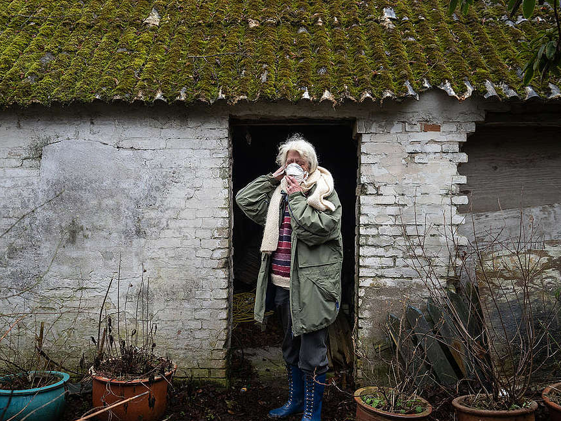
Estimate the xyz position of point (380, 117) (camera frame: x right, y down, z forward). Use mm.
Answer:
(884, -826, 4581)

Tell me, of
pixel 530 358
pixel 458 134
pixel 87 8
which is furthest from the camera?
pixel 87 8

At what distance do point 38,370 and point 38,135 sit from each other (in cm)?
205

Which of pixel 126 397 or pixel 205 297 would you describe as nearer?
pixel 126 397

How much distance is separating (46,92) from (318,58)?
2380 mm

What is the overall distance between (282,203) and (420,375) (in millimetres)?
1810

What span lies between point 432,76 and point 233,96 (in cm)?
170

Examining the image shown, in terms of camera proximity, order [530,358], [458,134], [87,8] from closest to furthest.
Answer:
[530,358] → [458,134] → [87,8]

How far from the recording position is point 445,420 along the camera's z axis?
3897 mm

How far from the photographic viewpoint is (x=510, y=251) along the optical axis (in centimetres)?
409

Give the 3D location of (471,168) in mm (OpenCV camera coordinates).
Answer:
(1847, -408, 4988)

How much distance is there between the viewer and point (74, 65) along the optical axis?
186 inches

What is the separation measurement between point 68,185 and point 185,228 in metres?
1.14

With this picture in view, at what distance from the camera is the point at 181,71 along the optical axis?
4.64 meters

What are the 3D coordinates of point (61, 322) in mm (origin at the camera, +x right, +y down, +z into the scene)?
(-1996, 1020, 4771)

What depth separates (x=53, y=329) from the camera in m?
4.78

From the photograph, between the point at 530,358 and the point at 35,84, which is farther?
the point at 35,84

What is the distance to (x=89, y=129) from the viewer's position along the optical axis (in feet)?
15.5

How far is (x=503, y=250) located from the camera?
4.56 meters

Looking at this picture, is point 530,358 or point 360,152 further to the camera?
point 360,152

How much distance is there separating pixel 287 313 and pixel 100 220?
2.00 meters

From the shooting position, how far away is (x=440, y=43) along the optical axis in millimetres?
4896

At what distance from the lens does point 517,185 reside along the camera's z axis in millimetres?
4982
